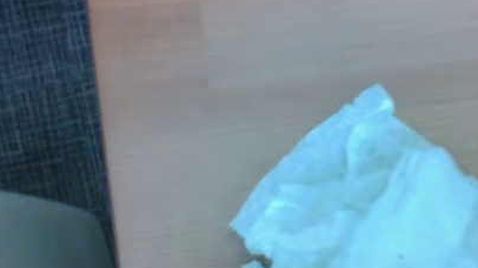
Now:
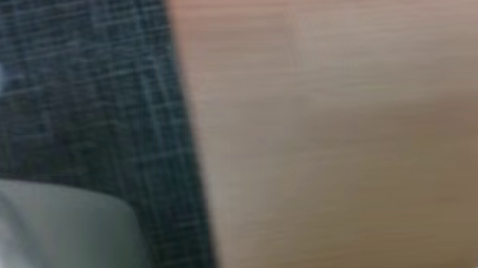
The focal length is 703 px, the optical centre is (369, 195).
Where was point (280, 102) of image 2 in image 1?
[181, 87]
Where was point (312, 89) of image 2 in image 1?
[213, 76]
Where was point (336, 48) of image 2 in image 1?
[237, 38]
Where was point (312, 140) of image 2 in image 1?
[211, 124]
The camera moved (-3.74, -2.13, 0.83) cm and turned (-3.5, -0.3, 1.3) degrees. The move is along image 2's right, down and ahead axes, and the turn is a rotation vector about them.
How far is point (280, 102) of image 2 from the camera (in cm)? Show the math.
In image 1: (181, 87)
Lens distortion: small
With the camera's turn undone = (181, 87) rotated by (3.5, 0.3, -1.3) degrees = (180, 47)
Shift in x = 180 − 280 = -100 px
Pixels from centre = 180 − 369 = -189 px
Depth = (focal length × move right − pixels from centre × move ahead) / shift = (703 × (-3.74) − (-189) × 0.83) / (-100) = (-2629.22 − (-156.87)) / (-100) = -2472.35 / (-100) = 24.7 cm
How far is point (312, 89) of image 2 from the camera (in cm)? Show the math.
In image 1: (213, 76)
Lens distortion: small
With the camera's turn undone = (213, 76) rotated by (3.5, 0.3, -1.3) degrees = (212, 35)
Shift in x = 212 − 312 = -100 px
Pixels from centre = 212 − 369 = -157 px
Depth = (focal length × move right − pixels from centre × move ahead) / shift = (703 × (-3.74) − (-157) × 0.83) / (-100) = (-2629.22 − (-130.31)) / (-100) = -2498.91 / (-100) = 25.0 cm
